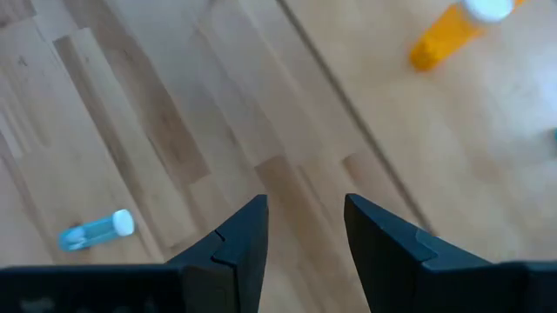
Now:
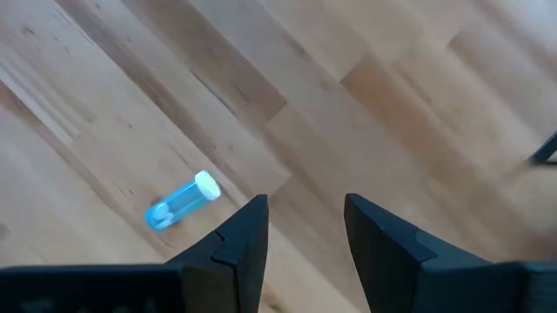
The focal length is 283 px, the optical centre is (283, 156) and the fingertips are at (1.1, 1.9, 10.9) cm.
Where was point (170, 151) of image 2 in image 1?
[103, 187]
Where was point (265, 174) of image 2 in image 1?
[174, 223]
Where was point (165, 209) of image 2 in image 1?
[80, 234]
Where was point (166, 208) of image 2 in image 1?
[82, 233]
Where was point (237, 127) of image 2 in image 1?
[166, 181]
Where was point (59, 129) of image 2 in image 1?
[14, 143]
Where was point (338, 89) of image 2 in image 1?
[252, 173]
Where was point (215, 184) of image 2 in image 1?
[131, 222]
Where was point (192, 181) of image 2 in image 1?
[112, 216]
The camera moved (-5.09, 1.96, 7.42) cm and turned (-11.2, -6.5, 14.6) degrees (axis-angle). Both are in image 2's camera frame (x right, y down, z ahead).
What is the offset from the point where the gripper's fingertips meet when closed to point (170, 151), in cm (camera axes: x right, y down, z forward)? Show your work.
In image 1: (103, 187)
Lens distortion: small, but there's too little parallax to triangulate reliably
Depth by eye ≈ 25.7 cm
Right of the camera = (x − centre x) × depth / focal length = (170 − 283) × 25.7 / 283 = -10.3 cm
Down from the camera = (y − centre y) × depth / focal length = (151 − 156) × 25.7 / 283 = -0.5 cm
Offset = (right, down, depth) − fingertips = (-10.3, -0.5, 25.7) − (1.1, 1.9, 10.9) = (-11.4, -2.4, 14.8) cm
Between the fingers? no
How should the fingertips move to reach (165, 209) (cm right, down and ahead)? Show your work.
In image 1: (80, 234)
Lens distortion: small, but there's too little parallax to triangulate reliably
Depth by eye ≈ 24.0 cm
Right of the camera = (x − centre x) × depth / focal length = (165 − 283) × 24.0 / 283 = -10.0 cm
Down from the camera = (y − centre y) × depth / focal length = (209 − 156) × 24.0 / 283 = 4.5 cm
Offset = (right, down, depth) − fingertips = (-10.0, 4.5, 24.0) − (1.1, 1.9, 10.9) = (-11.1, 2.6, 13.1) cm
Between the fingers? no
